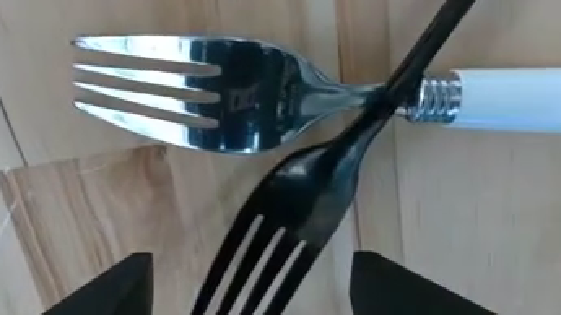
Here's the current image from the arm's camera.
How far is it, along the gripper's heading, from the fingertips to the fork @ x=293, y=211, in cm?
around 1.9 centimeters
